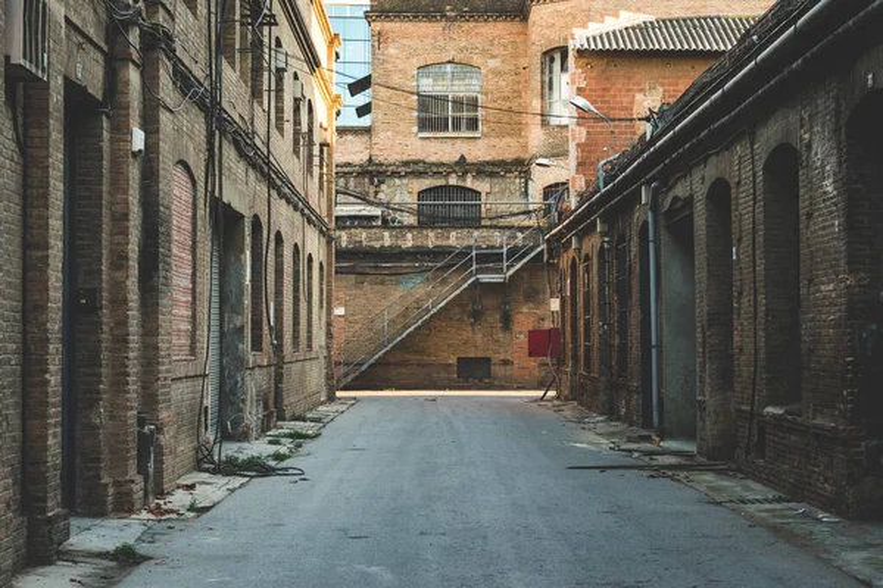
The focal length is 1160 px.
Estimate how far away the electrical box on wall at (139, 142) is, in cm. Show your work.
Opposite edges: (138, 127), (138, 155)
True size: about 26.7 cm
Apparent size = 155 - 127 = 28 px
Depth = focal length * true size / apparent size = 1160 * 26.7 / 28 = 1106.1 cm
